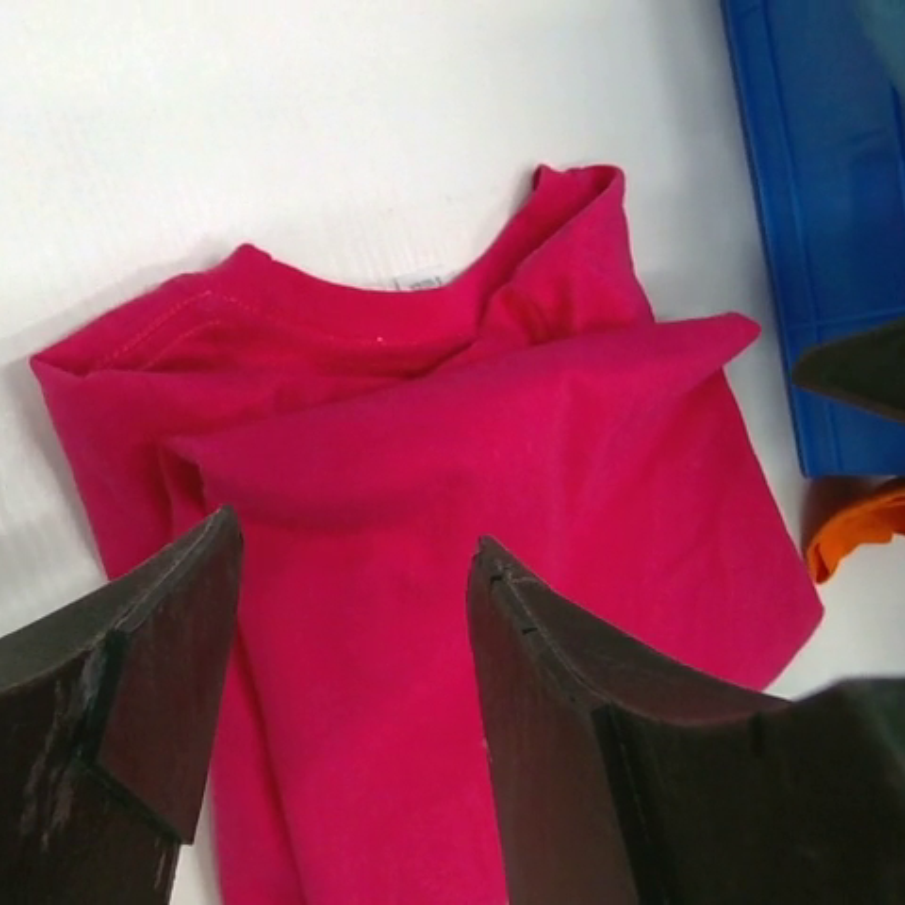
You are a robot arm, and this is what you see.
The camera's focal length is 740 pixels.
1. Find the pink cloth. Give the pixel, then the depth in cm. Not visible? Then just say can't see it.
(521, 434), 23.6 cm
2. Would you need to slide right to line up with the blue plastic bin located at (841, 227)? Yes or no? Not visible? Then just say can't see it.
Yes
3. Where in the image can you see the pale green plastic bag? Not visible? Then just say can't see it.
can't see it
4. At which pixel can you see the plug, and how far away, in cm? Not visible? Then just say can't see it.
can't see it
